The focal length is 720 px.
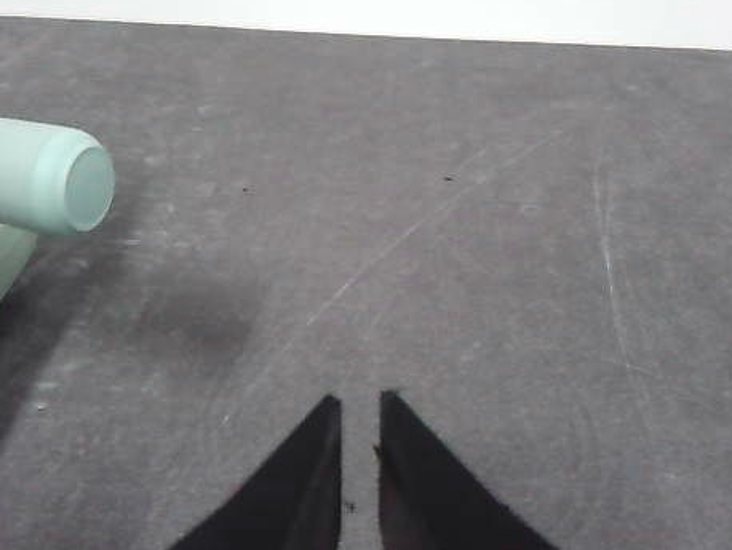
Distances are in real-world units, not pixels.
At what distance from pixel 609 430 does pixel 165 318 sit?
19.5cm

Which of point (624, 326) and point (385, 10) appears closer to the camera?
point (624, 326)

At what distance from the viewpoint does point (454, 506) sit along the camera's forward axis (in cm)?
8.5

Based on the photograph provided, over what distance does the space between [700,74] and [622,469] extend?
1.632 feet

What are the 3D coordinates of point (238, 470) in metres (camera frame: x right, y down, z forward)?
(-0.046, 0.070, 0.262)

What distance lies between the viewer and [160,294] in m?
0.341

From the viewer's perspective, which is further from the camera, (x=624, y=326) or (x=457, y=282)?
(x=457, y=282)

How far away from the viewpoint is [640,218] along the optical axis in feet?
1.401

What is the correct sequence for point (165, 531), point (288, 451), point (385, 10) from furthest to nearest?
point (385, 10), point (165, 531), point (288, 451)

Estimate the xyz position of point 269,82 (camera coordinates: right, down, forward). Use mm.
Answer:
(-78, -155, 573)

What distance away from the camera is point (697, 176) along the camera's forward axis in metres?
0.476

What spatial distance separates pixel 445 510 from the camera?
3.30 inches

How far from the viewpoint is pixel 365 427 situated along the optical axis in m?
0.282

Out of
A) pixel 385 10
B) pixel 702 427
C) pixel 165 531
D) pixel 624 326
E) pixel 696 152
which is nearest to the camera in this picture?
pixel 165 531

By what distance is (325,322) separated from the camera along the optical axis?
33.2 cm

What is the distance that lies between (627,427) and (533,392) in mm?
38

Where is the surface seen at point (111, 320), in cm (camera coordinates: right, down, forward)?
(-11.4, 2.0, 32.4)

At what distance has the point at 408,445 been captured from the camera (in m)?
0.101

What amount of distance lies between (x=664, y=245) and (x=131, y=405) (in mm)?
292

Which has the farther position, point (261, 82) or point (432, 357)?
point (261, 82)

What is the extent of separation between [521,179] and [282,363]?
226 mm

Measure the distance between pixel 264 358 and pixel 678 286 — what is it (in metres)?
0.214

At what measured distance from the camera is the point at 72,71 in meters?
0.569
